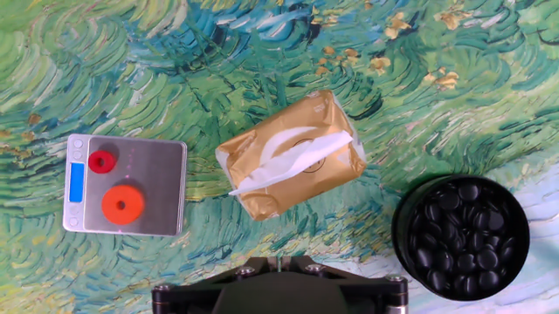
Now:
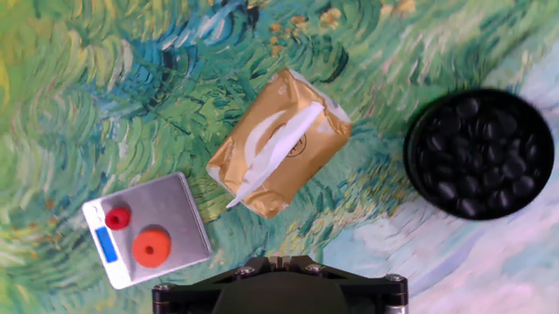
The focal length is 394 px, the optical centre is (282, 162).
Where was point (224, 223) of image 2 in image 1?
[204, 208]
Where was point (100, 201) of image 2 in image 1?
[90, 137]
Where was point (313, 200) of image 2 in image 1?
[297, 220]
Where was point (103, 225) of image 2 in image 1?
[82, 162]
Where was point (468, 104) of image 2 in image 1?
[470, 188]
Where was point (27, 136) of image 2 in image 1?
[42, 44]
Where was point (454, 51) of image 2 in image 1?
[471, 138]
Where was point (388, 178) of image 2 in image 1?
[372, 227]
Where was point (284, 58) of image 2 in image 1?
[325, 80]
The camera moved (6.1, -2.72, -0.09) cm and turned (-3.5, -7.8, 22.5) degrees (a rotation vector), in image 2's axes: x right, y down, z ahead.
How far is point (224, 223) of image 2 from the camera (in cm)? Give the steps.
In image 1: (204, 208)
Lens distortion: small
Corrected for the turn = (204, 208) rotated by (3.5, 7.8, -22.5) degrees = (276, 199)
Parallax in x = 276 - 224 = 52 px
Pixels from centre = 276 - 282 = -6 px
Depth = (focal length * move right - pixels from centre * move ahead) / parallax = (394 * 6.1 - (-6) * (-0.09)) / 52 = (2403.4 - 0.54) / 52 = 2402.86 / 52 = 46.2 cm
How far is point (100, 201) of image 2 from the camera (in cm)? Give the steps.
In image 1: (90, 137)
Lens distortion: small
Corrected for the turn = (90, 137) rotated by (3.5, 7.8, -22.5) degrees = (152, 177)
Parallax in x = 152 - 100 = 52 px
Pixels from centre = 152 - 282 = -130 px
Depth = (focal length * move right - pixels from centre * move ahead) / parallax = (394 * 6.1 - (-130) * (-0.09)) / 52 = (2403.4 - 11.7) / 52 = 2391.7 / 52 = 46.0 cm
